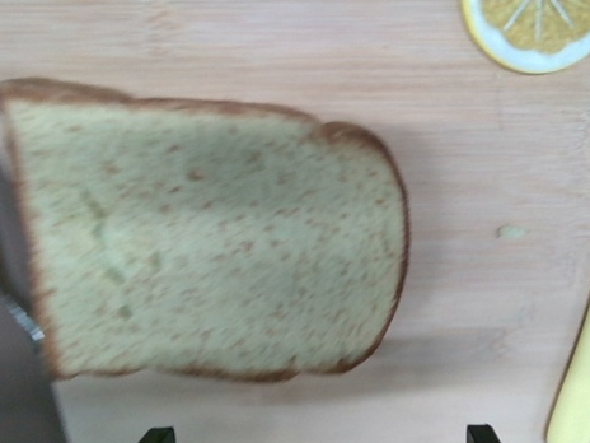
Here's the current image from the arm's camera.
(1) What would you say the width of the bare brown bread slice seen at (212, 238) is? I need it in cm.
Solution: 15 centimeters.
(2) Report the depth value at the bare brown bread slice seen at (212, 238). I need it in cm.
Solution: 20 centimeters.
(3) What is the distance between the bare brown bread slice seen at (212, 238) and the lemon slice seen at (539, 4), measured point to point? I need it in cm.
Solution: 15 centimeters.
